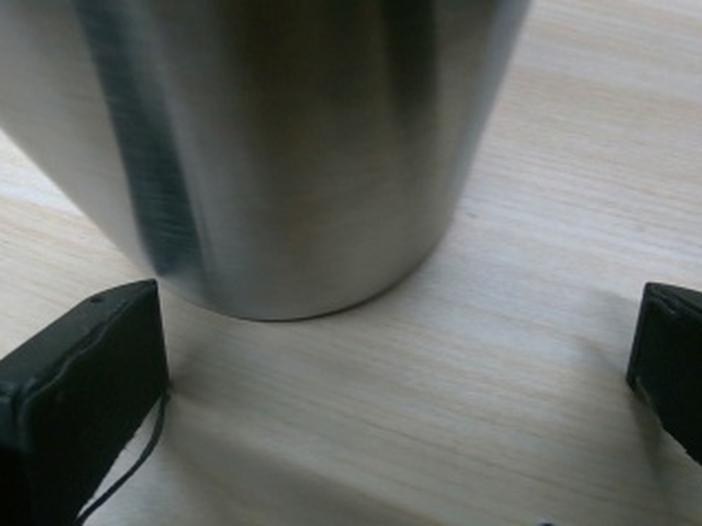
camera depth of the spot at x=365, y=248 ... 0.081 meters
range to the spot at x=303, y=391 ... 0.097 meters
more distant: the spot at x=20, y=209 or the spot at x=84, y=312 ... the spot at x=20, y=209
the spot at x=117, y=95 → the spot at x=174, y=101 length ... 0.006 meters
farther from viewpoint the spot at x=617, y=393 vs the spot at x=117, y=95 ... the spot at x=617, y=393
the spot at x=174, y=101 depth ... 0.047 meters
